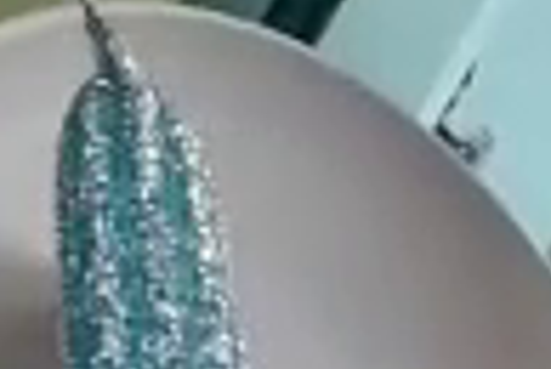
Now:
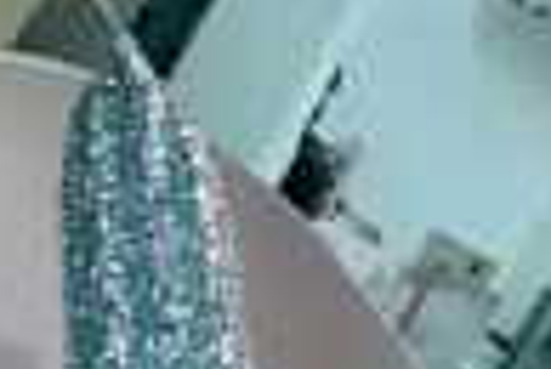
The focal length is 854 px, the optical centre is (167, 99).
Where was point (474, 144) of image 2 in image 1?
out of view
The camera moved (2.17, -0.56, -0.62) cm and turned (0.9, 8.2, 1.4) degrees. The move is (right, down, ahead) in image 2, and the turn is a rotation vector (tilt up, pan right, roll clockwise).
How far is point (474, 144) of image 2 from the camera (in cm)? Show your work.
Same point in image 1: out of view, so can't triangulate
Depth by eye ≈ 515.4 cm
